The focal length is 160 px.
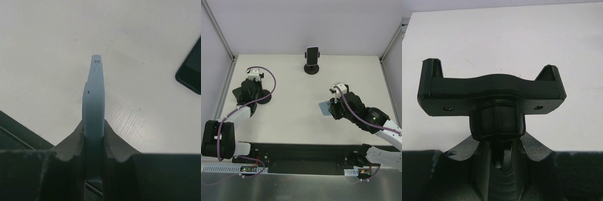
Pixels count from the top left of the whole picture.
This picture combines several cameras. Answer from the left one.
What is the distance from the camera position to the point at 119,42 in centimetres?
37.0

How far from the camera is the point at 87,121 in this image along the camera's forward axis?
108mm

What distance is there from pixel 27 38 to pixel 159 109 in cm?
34.2

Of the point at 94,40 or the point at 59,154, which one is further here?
the point at 94,40

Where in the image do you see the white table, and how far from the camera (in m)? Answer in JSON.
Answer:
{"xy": [23, 46], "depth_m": 0.377}

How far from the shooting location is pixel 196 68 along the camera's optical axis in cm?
35.2

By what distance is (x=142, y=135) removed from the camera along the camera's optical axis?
355 mm

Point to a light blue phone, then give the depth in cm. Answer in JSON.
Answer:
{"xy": [94, 90], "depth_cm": 10.5}

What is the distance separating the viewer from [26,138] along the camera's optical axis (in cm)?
36.2

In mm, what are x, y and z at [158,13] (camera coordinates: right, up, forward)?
(130, 196, 371)

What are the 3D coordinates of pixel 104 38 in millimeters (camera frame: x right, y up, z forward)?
(9, 141, 372)

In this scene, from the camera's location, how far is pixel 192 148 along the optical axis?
0.349 m

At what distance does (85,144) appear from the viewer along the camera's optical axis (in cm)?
11.1

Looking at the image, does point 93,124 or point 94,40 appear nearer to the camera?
point 93,124

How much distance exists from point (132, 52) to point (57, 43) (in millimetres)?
172

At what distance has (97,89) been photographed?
0.105 meters

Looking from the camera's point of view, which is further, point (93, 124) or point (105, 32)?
point (105, 32)

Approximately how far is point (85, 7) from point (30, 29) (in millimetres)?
137

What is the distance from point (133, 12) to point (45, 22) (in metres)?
0.206
